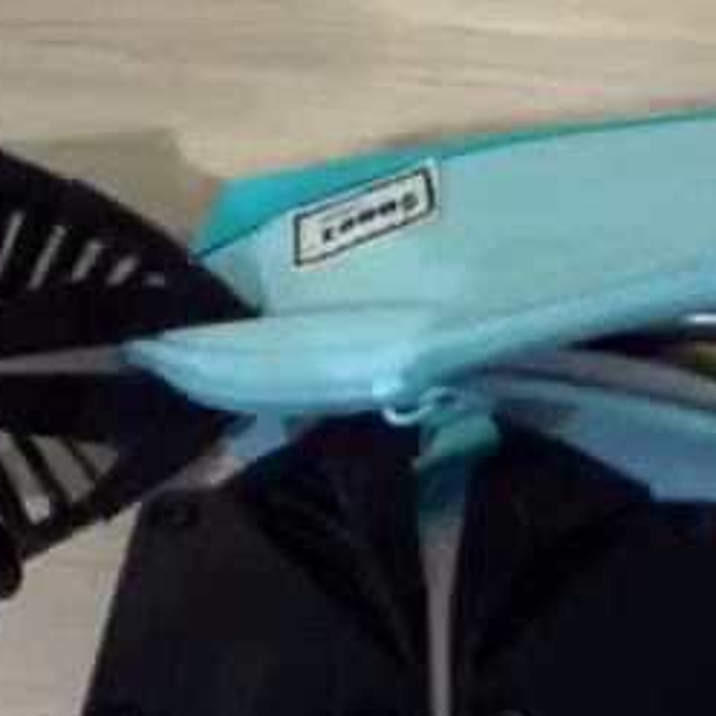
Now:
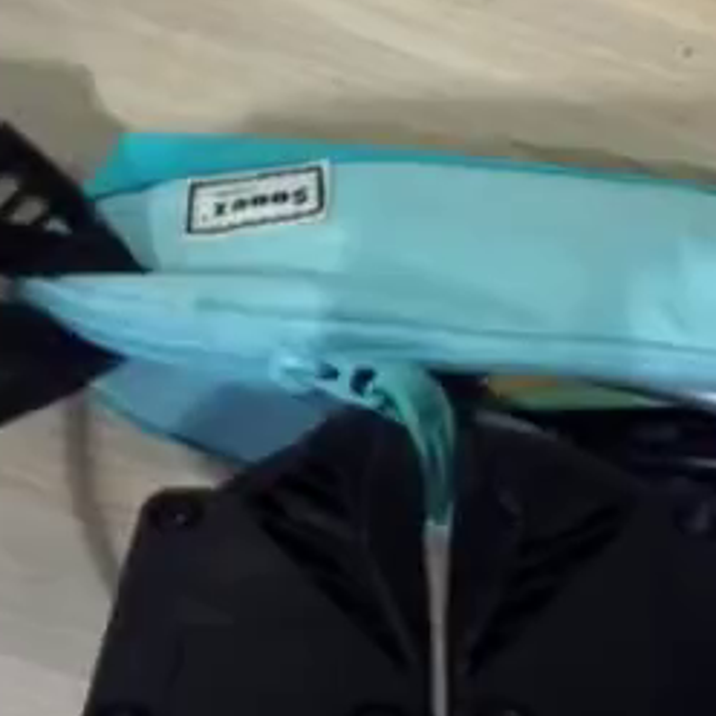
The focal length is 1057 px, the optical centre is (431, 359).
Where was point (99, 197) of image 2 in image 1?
[206, 253]
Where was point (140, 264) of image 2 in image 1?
[248, 307]
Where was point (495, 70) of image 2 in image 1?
[602, 26]
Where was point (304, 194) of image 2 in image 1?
[413, 199]
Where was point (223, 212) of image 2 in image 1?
[331, 236]
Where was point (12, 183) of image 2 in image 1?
[98, 244]
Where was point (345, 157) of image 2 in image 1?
[452, 152]
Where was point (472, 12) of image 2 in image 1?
out of view
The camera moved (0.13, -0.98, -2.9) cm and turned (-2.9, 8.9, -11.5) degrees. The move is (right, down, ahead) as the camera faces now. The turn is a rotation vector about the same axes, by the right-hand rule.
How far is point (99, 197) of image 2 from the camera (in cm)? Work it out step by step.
Match in image 1: (206, 253)
Lens distortion: small
Corrected for the turn = (206, 253) rotated by (2.9, -8.9, 11.5) degrees = (59, 131)
Shift in y = 131 - 197 = -66 px
Pixels from centre = 131 - 359 = -228 px
Depth = (focal length * move down - pixels from centre * move ahead) / shift = (1057 * (-0.98) - (-228) * (-2.9)) / (-66) = (-1035.86 - 661.2) / (-66) = -1697.06 / (-66) = 25.7 cm
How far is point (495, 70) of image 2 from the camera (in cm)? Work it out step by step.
Match in image 1: (602, 26)
Lens distortion: small
Corrected for the turn = (602, 26) rotated by (2.9, -8.9, 11.5) degrees = (507, -2)
Shift in y = -2 - 70 = -72 px
Pixels from centre = -2 - 359 = -361 px
Depth = (focal length * move down - pixels from centre * move ahead) / shift = (1057 * (-0.98) - (-361) * (-2.9)) / (-72) = (-1035.86 - 1046.9) / (-72) = -2082.76 / (-72) = 28.9 cm
